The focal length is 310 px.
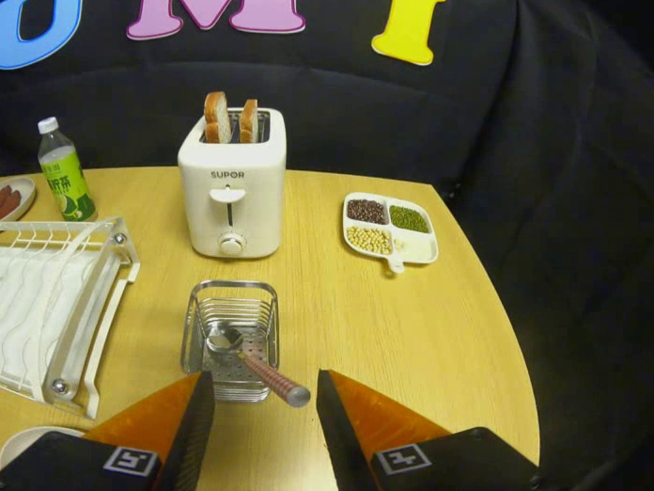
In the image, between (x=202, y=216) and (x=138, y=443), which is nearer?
(x=138, y=443)

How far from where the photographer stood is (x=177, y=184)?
0.473m

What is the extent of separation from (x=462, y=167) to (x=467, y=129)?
13.1 cm

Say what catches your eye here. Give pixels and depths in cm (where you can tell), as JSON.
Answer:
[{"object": "perforated steel basket", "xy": [230, 334], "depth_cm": 25.9}, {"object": "reddish patterned handle", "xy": [262, 370]}, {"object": "round white plate", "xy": [29, 442]}, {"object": "empty white wire dish rack", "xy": [13, 306]}, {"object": "round wooden table", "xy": [412, 329], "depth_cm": 32.3}]

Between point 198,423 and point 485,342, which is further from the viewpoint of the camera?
point 485,342

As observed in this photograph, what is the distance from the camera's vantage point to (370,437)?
3.22 inches

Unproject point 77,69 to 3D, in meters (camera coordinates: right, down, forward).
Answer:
(-0.452, -0.411, 0.346)

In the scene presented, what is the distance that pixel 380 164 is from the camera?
0.701m

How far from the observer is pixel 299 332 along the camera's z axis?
0.981 feet

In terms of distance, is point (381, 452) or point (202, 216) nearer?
point (381, 452)

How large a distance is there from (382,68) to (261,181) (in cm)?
45.3

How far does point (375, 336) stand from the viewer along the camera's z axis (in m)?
0.309

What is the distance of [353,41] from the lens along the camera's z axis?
0.470 m

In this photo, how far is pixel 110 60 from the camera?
0.365 meters

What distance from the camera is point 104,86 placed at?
40.0cm

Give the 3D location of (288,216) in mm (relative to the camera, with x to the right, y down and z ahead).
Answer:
(-55, -48, 445)

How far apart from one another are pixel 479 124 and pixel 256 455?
0.868 metres

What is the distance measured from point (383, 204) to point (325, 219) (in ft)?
0.330
